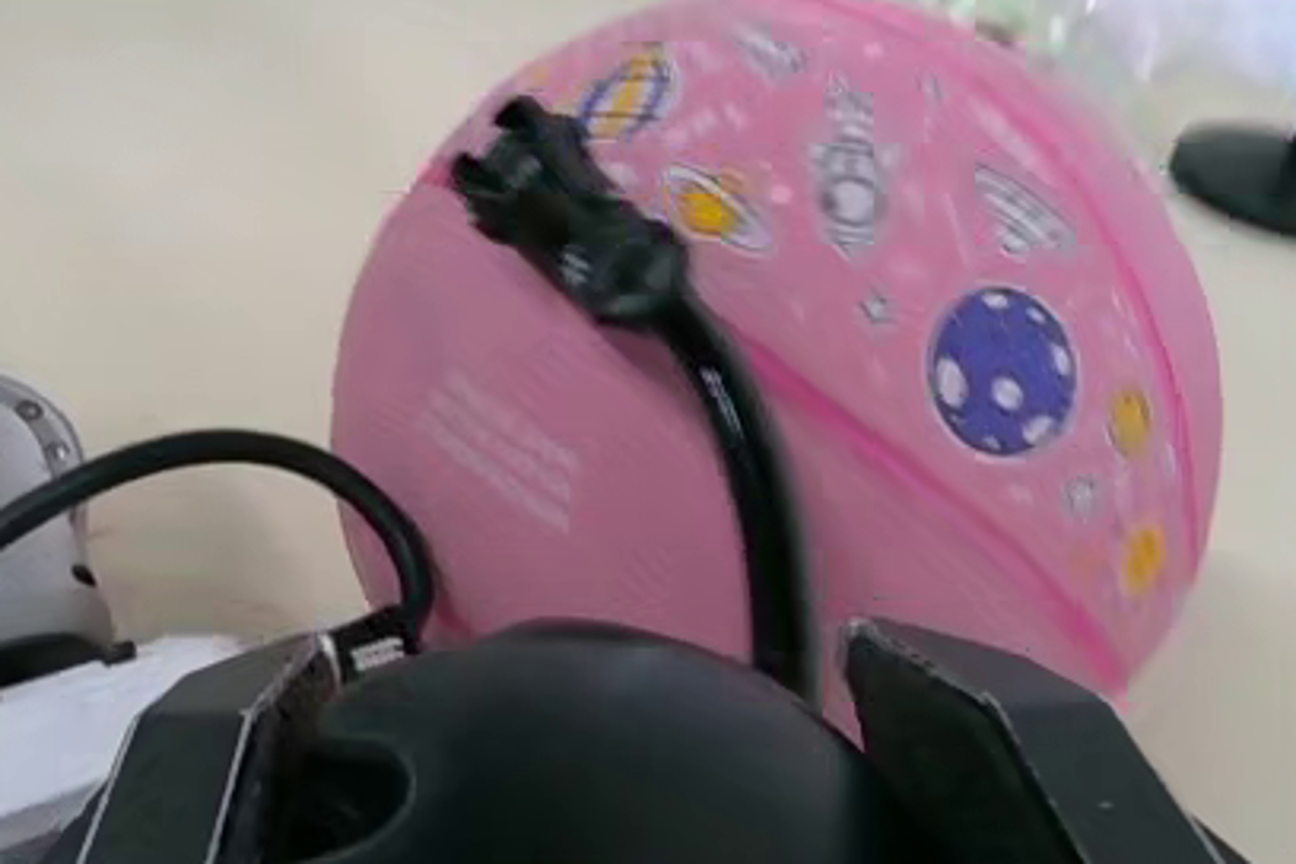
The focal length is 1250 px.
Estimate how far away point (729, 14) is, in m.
0.208
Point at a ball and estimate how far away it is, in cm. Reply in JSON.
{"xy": [951, 281], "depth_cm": 18.0}
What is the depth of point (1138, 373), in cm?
18.9
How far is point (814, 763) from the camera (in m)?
0.077
